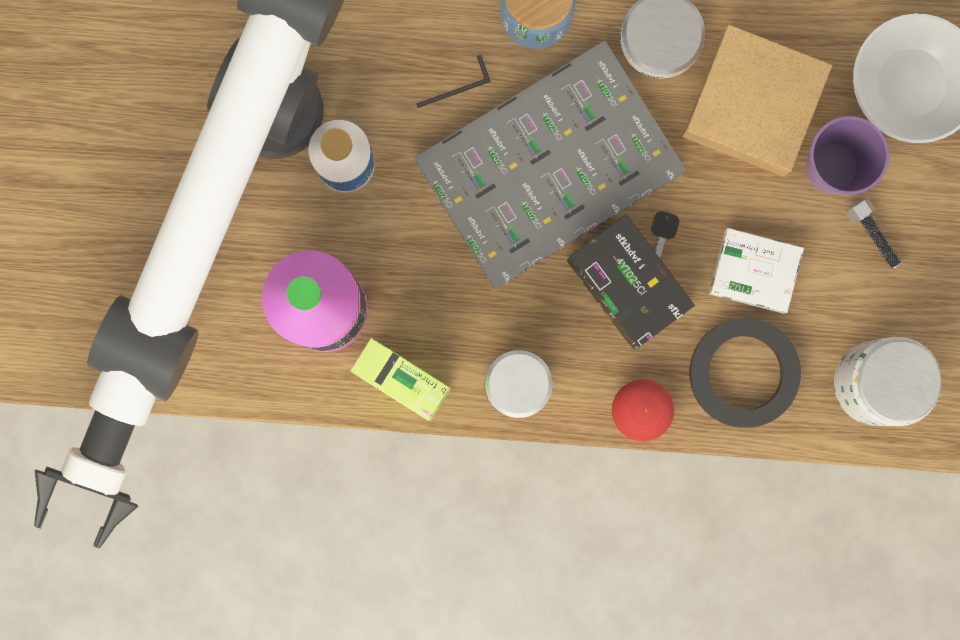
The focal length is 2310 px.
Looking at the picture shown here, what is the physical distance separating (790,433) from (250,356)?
1.838 feet

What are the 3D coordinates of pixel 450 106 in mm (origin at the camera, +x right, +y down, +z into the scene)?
(-30, -220, 2381)

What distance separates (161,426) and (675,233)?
113.7cm

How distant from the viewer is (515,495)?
327.1 cm

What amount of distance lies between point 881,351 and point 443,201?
0.467 meters

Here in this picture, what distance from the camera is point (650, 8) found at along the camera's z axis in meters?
2.351

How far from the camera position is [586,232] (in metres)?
2.375

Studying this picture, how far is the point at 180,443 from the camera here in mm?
3272

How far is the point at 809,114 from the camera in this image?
2.328m

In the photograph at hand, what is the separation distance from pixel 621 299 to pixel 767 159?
208 mm

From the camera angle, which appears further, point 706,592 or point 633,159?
point 706,592

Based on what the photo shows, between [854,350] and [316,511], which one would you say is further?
[316,511]

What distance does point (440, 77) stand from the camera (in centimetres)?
238.2

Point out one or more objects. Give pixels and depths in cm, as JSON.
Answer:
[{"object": "hex key", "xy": [460, 89], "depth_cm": 237.8}, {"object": "bowl", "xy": [911, 78], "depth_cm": 238.0}]

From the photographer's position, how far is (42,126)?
2.378m

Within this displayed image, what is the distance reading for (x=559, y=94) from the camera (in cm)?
235.7

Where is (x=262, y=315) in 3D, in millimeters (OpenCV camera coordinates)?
(-224, -5, 2371)
